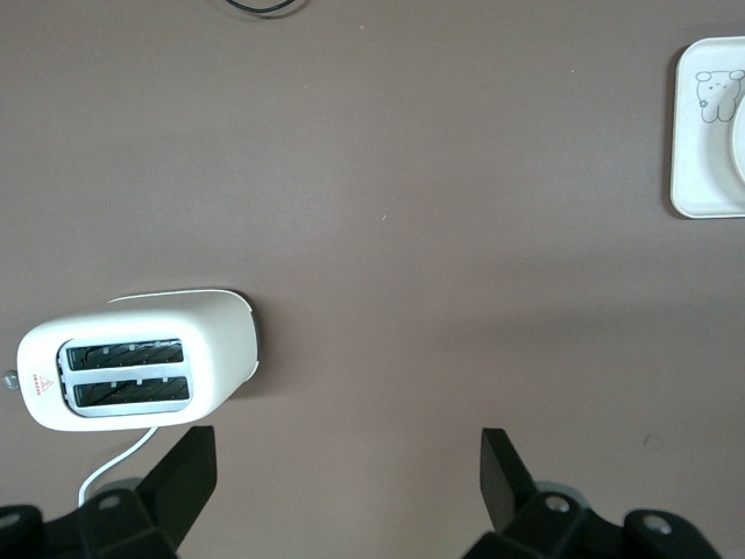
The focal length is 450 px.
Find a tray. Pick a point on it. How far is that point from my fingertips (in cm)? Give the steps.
Where the fingertips would meet: pixel (347, 455), depth ≈ 16.4 cm
Tray: pixel (700, 174), depth ≈ 58.1 cm
Ahead = object depth - fingertip depth = 58.1 - 16.4 = 41.7 cm
Right of the fingertips ≈ 43.1 cm
Down from the fingertips ≈ -20.6 cm
Total distance = sqrt(ahead^2 + right^2 + down^2) = sqrt(41.7^2 + 43.1^2 + (-20.6)^2) = 63.4 cm
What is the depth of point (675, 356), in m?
0.614
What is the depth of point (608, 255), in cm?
60.2
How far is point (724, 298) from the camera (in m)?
0.603
